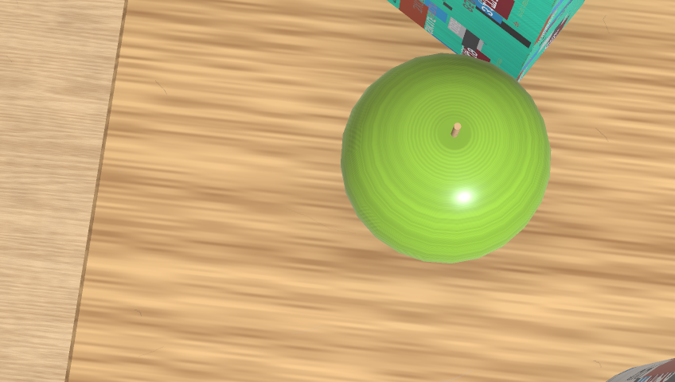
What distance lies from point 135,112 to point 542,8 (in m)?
0.182

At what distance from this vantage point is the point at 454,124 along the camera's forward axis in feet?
1.337

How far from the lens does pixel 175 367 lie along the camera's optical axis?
0.463 meters

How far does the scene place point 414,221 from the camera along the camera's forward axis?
0.414m

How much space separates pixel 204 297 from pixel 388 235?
8.8 cm

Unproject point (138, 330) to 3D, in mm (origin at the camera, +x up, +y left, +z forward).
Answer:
(-56, 81, 466)

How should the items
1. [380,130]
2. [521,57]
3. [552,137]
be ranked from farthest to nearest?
[552,137] > [521,57] > [380,130]

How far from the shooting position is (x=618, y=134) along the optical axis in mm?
483

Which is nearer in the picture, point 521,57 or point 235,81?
point 521,57

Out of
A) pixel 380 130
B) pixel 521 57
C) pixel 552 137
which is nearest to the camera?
pixel 380 130

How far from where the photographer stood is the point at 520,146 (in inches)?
16.24

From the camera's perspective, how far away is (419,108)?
1.348ft

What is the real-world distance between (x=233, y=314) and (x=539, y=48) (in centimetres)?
16.2

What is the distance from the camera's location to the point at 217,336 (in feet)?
1.527

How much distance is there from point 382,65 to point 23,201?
0.876 meters

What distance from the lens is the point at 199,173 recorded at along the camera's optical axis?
479mm

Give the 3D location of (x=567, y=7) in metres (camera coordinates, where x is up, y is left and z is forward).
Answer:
(0.069, -0.087, 0.437)

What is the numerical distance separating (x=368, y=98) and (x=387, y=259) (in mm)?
77

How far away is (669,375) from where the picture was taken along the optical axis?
0.357 metres

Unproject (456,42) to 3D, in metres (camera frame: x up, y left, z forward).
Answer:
(0.062, -0.049, 0.478)

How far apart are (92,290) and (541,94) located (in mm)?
204

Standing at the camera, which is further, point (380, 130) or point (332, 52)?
point (332, 52)

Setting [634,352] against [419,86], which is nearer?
[419,86]
